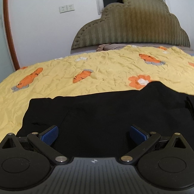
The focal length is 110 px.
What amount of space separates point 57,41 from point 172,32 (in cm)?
174.6

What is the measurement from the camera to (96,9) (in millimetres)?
1060

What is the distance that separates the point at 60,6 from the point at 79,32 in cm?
44.3

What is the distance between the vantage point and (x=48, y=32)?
1.080m

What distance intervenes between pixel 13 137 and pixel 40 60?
55.58 inches

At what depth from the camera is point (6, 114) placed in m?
0.230

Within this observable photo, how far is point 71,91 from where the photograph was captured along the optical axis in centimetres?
30.1

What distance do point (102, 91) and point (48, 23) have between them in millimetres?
1270

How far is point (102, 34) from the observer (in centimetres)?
119.4

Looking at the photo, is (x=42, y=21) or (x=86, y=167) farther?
(x=42, y=21)

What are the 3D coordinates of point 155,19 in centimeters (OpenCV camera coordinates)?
(84.6, -112.2, 115.4)

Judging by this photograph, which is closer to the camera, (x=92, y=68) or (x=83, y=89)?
(x=83, y=89)

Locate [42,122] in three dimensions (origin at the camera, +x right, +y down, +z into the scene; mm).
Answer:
(-95, 44, 176)

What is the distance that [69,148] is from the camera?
5.15 inches

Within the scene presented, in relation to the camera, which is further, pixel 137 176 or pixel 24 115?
pixel 24 115

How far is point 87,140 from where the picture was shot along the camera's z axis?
147 millimetres

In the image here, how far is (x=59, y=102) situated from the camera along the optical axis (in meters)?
0.231
